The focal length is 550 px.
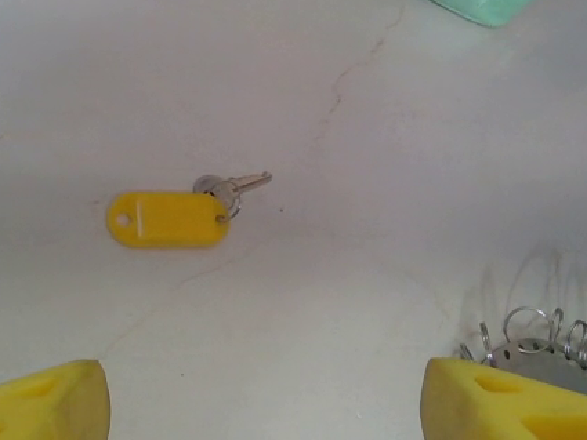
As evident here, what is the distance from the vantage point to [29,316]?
17.7 cm

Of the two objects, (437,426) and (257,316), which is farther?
(257,316)

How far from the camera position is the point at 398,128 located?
0.995ft

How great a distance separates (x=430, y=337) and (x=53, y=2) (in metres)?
0.23

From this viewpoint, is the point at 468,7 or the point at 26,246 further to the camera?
the point at 468,7

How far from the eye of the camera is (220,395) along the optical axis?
20.1 cm

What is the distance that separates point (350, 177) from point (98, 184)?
0.12 meters

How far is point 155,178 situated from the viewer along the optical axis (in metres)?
0.22

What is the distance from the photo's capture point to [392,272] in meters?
0.26

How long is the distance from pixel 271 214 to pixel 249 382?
7.2 centimetres

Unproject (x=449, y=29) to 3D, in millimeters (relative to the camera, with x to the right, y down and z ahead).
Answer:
(106, -130, 368)

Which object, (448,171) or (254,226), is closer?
(254,226)

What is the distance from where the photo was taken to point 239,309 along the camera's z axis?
217mm

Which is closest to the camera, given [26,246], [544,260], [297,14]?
[26,246]

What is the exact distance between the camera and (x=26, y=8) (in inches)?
8.52

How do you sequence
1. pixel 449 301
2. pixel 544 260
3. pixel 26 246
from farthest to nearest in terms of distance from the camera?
1. pixel 544 260
2. pixel 449 301
3. pixel 26 246

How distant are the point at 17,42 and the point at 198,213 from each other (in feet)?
0.34

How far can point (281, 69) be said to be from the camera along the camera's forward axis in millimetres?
276

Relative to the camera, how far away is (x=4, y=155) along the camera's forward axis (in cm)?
19.1

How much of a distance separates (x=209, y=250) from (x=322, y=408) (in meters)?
0.08

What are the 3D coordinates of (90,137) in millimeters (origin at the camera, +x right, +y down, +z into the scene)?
(-81, -33, 210)

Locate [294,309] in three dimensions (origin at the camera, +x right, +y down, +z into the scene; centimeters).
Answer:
(0.0, 3.7, 22.9)

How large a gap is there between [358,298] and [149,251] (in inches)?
3.77
